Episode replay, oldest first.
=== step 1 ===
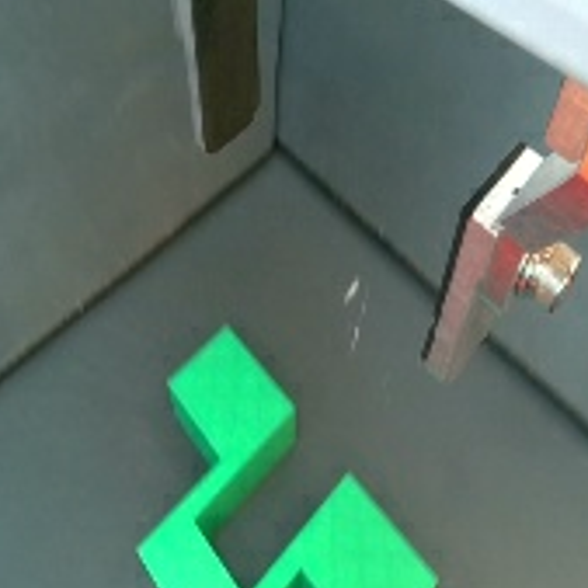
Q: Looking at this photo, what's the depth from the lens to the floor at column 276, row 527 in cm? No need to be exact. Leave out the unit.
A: 30
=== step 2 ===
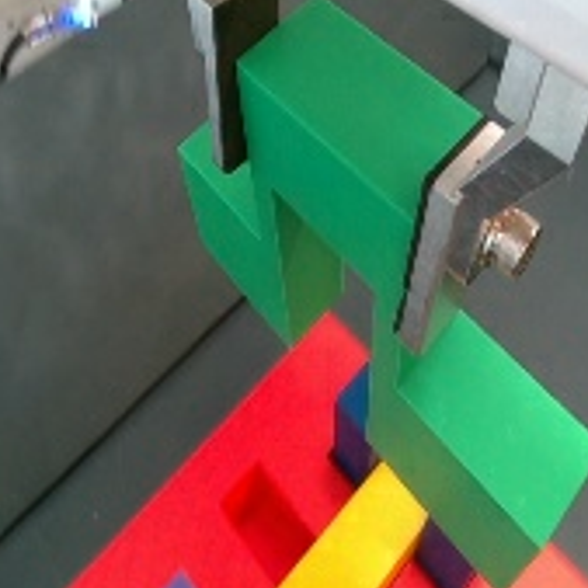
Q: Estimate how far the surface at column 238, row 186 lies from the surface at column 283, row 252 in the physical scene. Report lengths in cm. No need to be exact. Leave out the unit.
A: 4
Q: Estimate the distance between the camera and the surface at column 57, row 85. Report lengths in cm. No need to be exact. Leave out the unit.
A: 41
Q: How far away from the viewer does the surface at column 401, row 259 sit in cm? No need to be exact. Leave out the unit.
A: 14
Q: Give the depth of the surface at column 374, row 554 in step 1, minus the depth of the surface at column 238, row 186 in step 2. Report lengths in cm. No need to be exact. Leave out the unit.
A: 4
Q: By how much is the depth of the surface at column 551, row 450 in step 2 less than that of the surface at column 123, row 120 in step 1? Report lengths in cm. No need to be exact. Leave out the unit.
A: 21
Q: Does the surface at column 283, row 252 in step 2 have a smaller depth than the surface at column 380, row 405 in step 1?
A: yep
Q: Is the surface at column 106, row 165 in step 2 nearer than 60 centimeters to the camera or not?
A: yep
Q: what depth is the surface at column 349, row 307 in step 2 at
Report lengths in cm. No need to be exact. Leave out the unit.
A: 48
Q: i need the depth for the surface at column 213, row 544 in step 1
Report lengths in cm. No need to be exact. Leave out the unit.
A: 29
